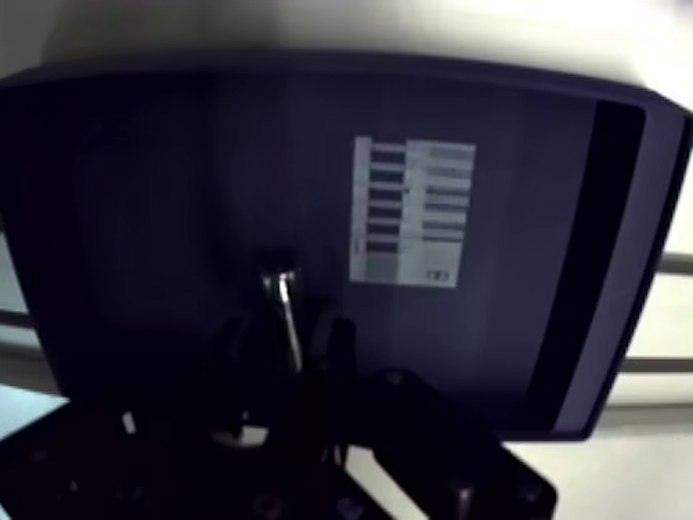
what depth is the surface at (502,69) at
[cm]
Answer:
13.0
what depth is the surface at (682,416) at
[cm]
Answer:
20.2
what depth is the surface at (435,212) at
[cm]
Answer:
16.3
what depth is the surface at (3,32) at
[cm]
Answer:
14.9
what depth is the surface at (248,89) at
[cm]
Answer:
15.0
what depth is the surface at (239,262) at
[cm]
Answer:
17.9
